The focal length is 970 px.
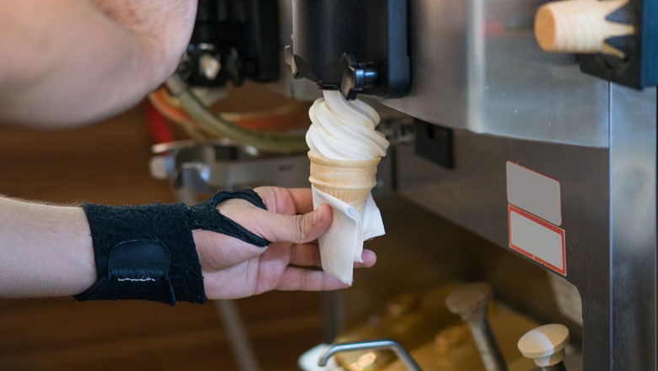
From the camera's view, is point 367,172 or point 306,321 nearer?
point 367,172

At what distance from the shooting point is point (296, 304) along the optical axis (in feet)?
8.34

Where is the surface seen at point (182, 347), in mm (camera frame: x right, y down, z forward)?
(-364, 404, 2430)

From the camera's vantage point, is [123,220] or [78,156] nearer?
[123,220]

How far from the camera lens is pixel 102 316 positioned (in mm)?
2410

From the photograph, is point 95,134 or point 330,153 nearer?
point 330,153

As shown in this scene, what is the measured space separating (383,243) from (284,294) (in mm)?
1370

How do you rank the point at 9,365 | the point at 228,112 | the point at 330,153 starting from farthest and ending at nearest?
the point at 9,365, the point at 228,112, the point at 330,153

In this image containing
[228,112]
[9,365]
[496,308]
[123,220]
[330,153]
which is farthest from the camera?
[9,365]

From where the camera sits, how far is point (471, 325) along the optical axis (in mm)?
966

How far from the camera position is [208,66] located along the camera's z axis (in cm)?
104

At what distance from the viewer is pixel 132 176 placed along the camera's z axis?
259 cm

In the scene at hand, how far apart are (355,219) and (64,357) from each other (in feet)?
5.93

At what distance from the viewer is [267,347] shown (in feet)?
8.16

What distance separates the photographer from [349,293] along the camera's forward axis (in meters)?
1.27

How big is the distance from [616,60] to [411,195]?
40 centimetres

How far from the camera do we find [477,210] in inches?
32.4

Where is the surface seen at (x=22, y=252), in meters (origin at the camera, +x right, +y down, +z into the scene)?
(-0.28, 0.06, 0.88)

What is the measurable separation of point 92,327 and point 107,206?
157 centimetres

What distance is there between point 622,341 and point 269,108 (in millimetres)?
1019

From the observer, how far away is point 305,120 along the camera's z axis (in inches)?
51.3

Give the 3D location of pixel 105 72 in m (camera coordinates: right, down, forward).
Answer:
(-0.13, -0.07, 0.56)

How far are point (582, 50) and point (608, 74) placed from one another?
0.03 meters
